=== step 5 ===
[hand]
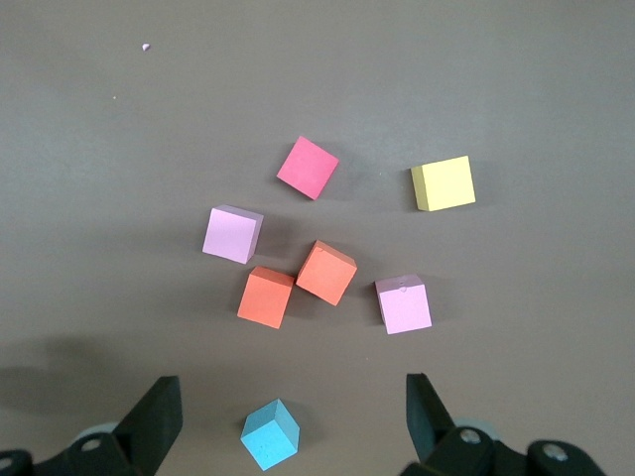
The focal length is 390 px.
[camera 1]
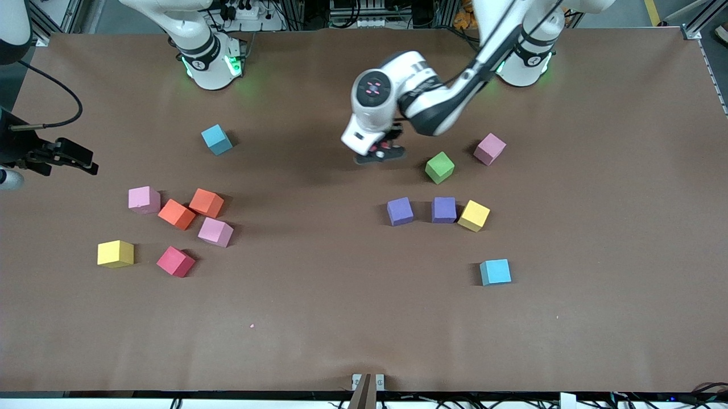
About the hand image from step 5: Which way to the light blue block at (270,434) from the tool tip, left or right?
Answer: left
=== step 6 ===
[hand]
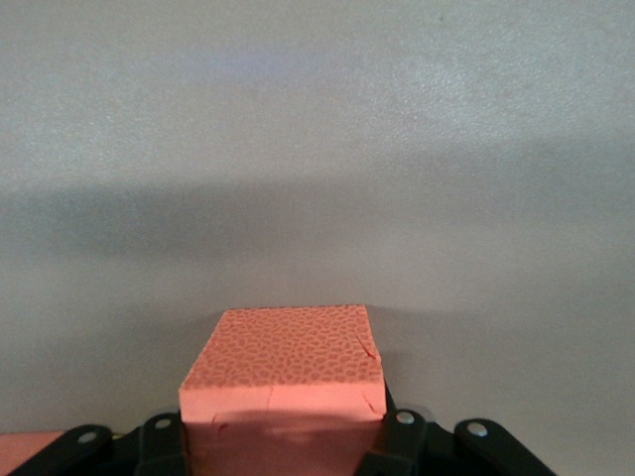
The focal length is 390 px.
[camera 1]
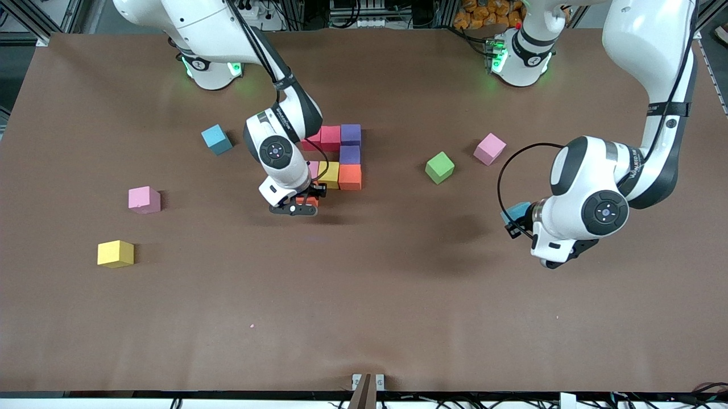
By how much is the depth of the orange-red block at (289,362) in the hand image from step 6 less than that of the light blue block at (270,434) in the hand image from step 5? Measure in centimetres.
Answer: 42
